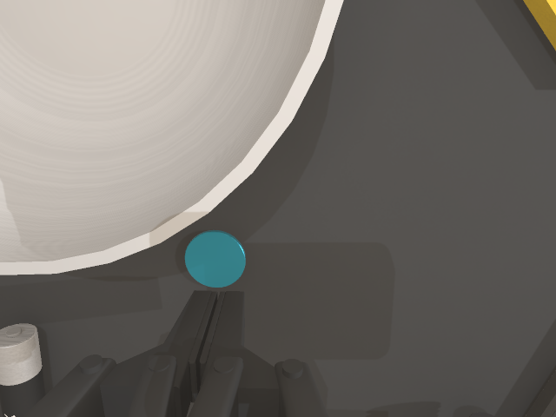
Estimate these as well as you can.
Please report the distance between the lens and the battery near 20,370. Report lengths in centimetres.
Measured from the camera, the battery near 20,370 is 13.3 centimetres away.

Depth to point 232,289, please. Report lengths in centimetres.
Along the camera's viewing axis, point 232,289 is 13.5 centimetres out.

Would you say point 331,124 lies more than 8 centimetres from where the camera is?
yes

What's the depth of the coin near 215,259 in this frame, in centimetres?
In this image, the depth of the coin near 215,259 is roughly 13.0 centimetres.

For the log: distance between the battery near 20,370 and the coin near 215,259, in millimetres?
The distance of the battery near 20,370 from the coin near 215,259 is about 81 millimetres.

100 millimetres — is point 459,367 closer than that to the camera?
no

